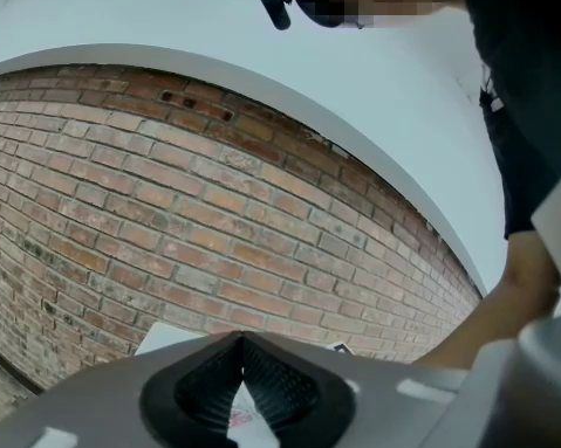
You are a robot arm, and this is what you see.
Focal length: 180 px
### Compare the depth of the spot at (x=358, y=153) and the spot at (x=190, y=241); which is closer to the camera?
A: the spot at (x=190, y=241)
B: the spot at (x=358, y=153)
A

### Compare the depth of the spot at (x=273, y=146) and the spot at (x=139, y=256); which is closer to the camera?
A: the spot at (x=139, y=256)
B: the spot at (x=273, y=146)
A

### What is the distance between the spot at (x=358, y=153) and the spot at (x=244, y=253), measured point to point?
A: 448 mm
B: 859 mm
A

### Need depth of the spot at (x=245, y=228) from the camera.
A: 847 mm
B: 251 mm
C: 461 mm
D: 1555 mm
C

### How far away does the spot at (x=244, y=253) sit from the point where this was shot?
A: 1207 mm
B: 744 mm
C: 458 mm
C

